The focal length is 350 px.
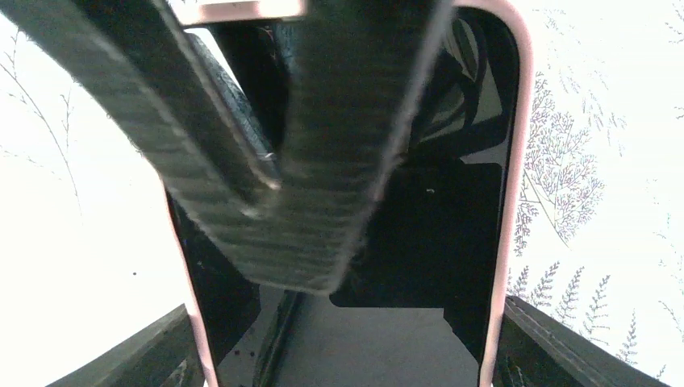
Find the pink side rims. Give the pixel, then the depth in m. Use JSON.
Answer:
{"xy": [516, 161], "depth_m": 0.069}

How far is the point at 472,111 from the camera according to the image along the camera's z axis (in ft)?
0.220

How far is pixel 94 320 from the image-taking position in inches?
6.17

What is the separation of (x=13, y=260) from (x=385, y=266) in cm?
17.1

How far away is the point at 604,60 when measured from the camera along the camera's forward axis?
21.2 centimetres

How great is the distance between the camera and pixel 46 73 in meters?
0.154

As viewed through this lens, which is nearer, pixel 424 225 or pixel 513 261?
pixel 424 225

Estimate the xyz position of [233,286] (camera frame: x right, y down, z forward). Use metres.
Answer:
(-0.026, 0.021, 0.081)

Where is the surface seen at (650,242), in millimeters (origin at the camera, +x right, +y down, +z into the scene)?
(194, 29, 217)

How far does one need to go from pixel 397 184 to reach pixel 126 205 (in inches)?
5.60

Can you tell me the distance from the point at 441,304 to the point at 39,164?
0.586ft

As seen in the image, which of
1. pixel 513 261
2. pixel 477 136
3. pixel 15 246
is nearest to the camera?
pixel 477 136

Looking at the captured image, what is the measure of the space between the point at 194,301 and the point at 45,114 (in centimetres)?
13.8

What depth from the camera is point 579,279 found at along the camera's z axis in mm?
207

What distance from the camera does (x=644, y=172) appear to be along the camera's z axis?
216 mm

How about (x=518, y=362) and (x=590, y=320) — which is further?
(x=590, y=320)

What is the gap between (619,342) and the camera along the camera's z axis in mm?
212

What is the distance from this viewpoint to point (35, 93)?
15.3 cm
